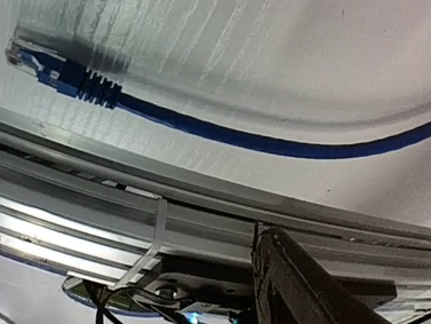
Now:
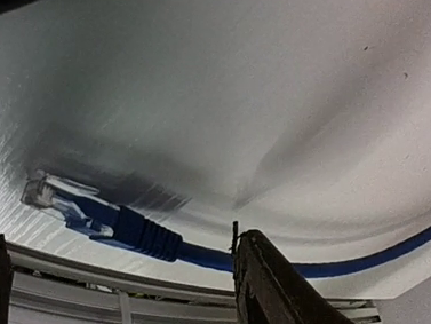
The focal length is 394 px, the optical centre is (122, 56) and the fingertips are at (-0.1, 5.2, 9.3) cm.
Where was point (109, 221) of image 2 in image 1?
[57, 68]
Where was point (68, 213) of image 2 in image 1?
[33, 67]
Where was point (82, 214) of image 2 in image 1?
[39, 65]
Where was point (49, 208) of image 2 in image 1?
[22, 65]
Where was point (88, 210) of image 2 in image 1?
[43, 61]
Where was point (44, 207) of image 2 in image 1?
[17, 64]
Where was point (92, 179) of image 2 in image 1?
[52, 44]
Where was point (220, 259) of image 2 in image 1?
[170, 116]
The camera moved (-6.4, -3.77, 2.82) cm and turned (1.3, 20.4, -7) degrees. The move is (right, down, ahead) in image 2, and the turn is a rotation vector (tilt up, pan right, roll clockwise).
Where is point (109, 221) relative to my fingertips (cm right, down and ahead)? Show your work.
Match in image 1: (57, 68)
Lens distortion: large, but it mostly cancels out here
With the camera's turn undone = (57, 68) rotated by (-1.3, -20.4, 7) degrees = (-105, 61)
Disparity in x = -105 - 109 = -214 px
Pixels from centre = -105 - 122 = -227 px
Depth = (focal length * move right - pixels from centre * move ahead) / disparity = (394 * (-6.4) - (-227) * 2.82) / (-214) = (-2521.6 - (-640.14)) / (-214) = -1881.46 / (-214) = 8.8 cm
Right of the camera ≈ -0.3 cm
Down from the camera ≈ 3.9 cm
Offset = (right, down, depth) - fingertips = (-0.3, 3.9, 8.8) - (-0.1, 5.2, 9.3) = (-0.2, -1.3, -0.5) cm
Between the fingers? maybe
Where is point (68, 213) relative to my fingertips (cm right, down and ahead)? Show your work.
Match in image 1: (33, 67)
Lens distortion: large, but it mostly cancels out here
With the camera's turn undone = (33, 67) rotated by (-1.3, -20.4, 7) degrees = (-136, 56)
Disparity in x = -136 - 68 = -204 px
Pixels from centre = -136 - 122 = -258 px
Depth = (focal length * move right - pixels from centre * move ahead) / disparity = (394 * (-6.4) - (-258) * 2.82) / (-204) = (-2521.6 - (-727.56)) / (-204) = -1794.04 / (-204) = 8.8 cm
Right of the camera ≈ -1.3 cm
Down from the camera ≈ 3.7 cm
Offset = (right, down, depth) - fingertips = (-1.3, 3.7, 8.8) - (-0.1, 5.2, 9.3) = (-1.2, -1.5, -0.5) cm
Between the fingers? maybe
